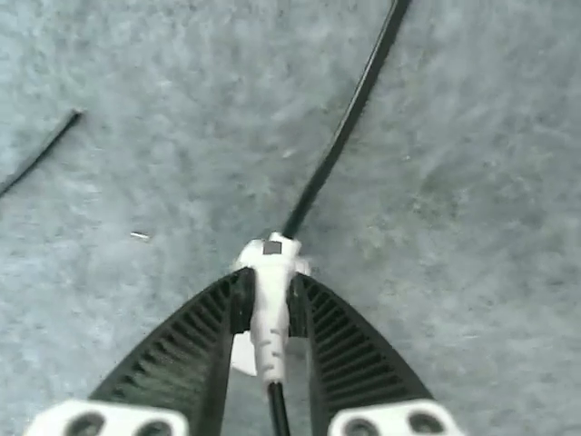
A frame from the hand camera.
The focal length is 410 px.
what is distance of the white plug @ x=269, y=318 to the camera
Approximately 131 millimeters.
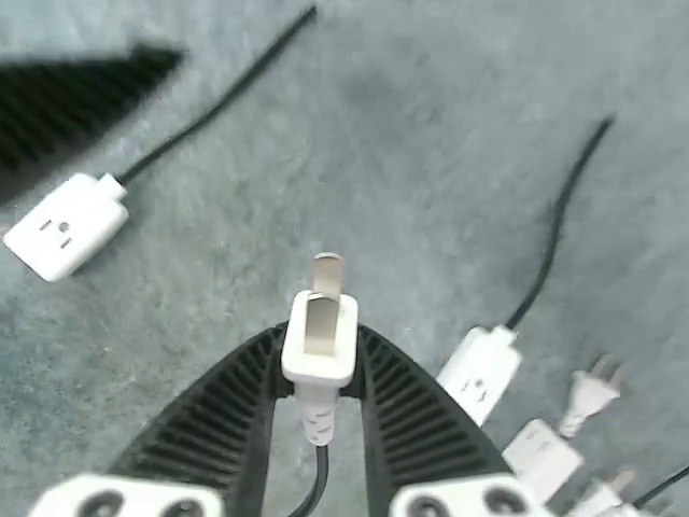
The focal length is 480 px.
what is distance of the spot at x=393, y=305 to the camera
Approximately 273 millimeters.
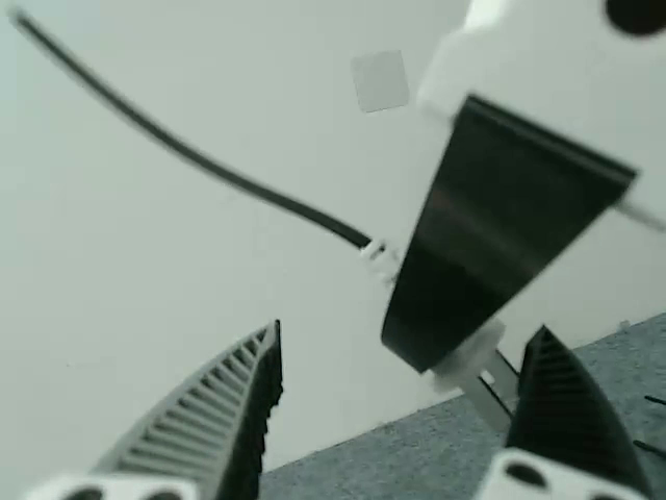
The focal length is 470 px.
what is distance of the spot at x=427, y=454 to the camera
Approximately 448 millimeters.
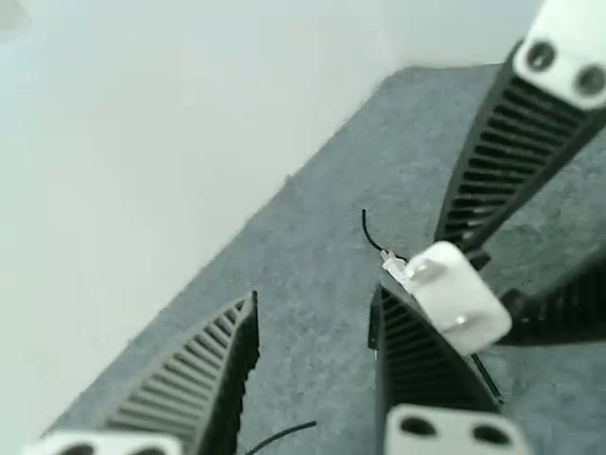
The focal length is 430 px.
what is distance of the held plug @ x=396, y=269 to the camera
Approximately 428 millimeters.
